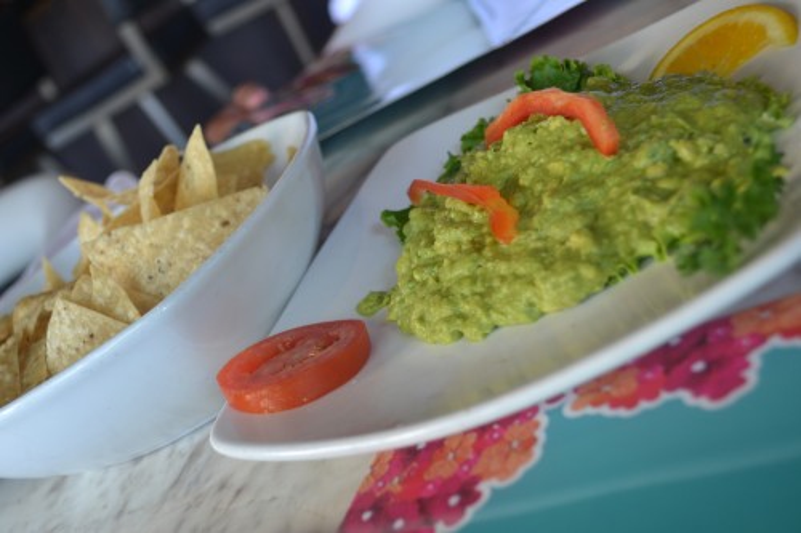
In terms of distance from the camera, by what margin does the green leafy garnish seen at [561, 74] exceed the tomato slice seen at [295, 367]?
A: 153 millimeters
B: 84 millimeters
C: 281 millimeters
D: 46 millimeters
B: 84 millimeters
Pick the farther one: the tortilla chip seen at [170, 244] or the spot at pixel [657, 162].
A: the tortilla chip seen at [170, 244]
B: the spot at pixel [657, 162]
A: the tortilla chip seen at [170, 244]
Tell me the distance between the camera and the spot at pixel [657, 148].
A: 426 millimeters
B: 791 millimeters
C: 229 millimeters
A: 426 millimeters
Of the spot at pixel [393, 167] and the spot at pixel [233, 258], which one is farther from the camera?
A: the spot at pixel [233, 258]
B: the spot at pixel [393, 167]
B: the spot at pixel [393, 167]
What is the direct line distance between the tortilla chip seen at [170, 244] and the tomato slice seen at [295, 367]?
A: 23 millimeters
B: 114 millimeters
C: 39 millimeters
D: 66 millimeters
B: 114 millimeters
